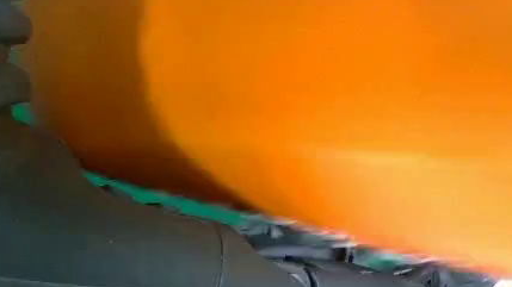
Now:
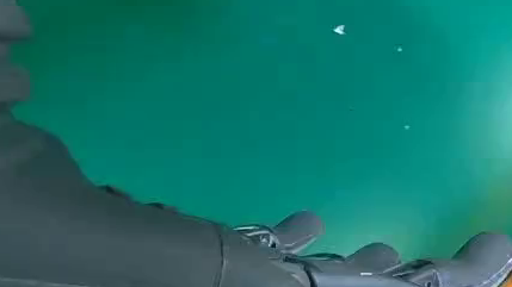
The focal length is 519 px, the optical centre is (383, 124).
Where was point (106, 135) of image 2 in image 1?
out of view
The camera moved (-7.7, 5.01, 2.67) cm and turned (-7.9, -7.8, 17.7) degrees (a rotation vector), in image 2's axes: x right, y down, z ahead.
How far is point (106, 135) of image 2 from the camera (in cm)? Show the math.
Match in image 1: out of view, so can't triangulate
Estimated depth ≈ 20.1 cm
